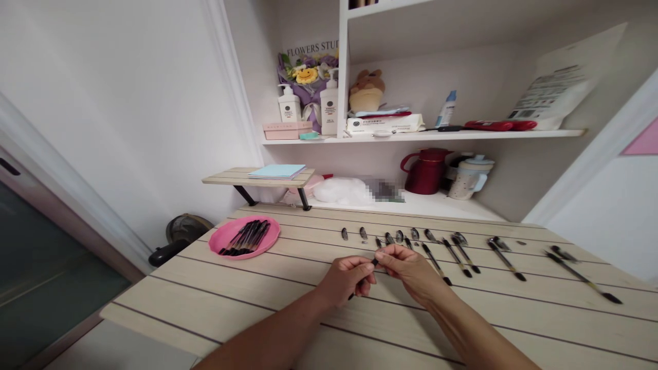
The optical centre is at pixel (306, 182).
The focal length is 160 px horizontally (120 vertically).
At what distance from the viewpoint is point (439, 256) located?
39.2cm

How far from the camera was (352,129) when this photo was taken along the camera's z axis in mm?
664

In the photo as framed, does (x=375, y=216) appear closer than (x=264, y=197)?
Yes

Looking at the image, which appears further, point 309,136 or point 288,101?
point 288,101

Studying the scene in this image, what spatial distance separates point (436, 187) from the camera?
764mm

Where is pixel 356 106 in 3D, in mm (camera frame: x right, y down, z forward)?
(200, -401, 647)

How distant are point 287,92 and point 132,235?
49.36 inches

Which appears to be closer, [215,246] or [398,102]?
[215,246]

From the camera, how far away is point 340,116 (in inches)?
19.02

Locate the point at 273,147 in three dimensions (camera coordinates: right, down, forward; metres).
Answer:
(-0.191, -0.269, 0.962)

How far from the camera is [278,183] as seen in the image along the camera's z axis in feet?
1.468

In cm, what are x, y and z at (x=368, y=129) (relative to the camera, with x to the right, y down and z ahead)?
(25.4, -28.1, 66.2)

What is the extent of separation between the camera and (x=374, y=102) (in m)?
0.638

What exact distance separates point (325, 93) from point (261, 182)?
49.2 cm

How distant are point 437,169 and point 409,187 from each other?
0.153 m

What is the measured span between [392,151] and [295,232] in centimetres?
78.3

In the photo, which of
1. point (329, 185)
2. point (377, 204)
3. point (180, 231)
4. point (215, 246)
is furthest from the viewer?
point (180, 231)

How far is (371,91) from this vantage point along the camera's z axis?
2.016 feet

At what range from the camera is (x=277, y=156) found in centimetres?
99.3

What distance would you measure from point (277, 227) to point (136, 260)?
1.032m

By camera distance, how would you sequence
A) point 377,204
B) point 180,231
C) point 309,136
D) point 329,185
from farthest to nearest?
point 180,231, point 329,185, point 377,204, point 309,136

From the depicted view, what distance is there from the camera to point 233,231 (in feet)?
1.659

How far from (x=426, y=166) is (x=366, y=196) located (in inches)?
12.98
